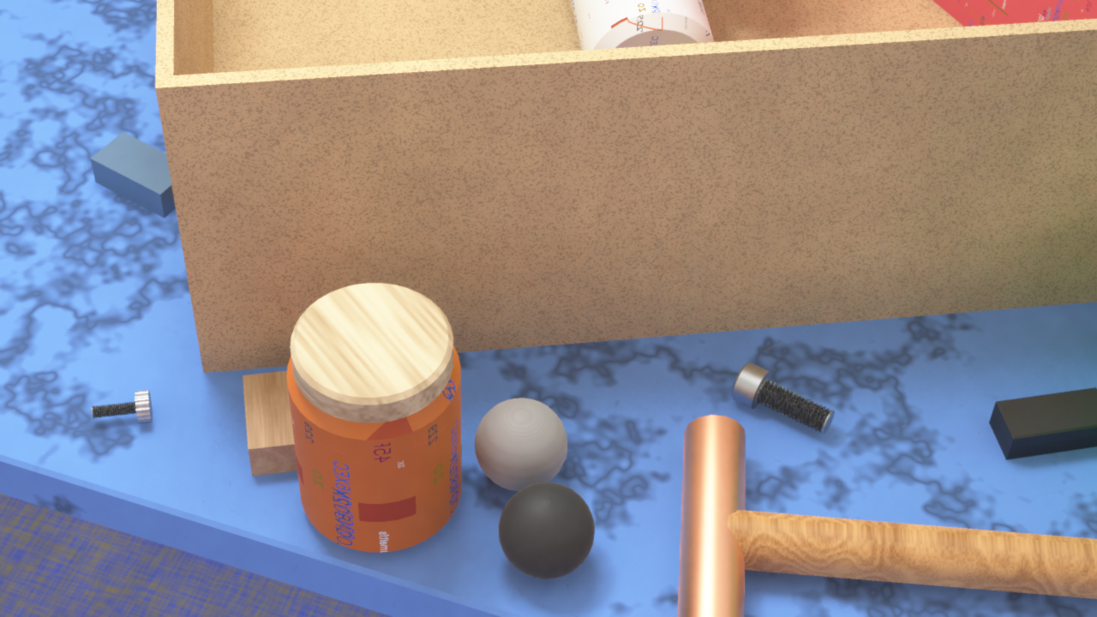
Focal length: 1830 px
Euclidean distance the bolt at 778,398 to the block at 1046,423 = 117 millimetres
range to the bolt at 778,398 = 818 millimetres
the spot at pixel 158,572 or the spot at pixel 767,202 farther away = The spot at pixel 158,572
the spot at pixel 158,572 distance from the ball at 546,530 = 931 millimetres
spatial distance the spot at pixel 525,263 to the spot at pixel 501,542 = 130 millimetres
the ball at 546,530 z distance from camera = 737 millimetres
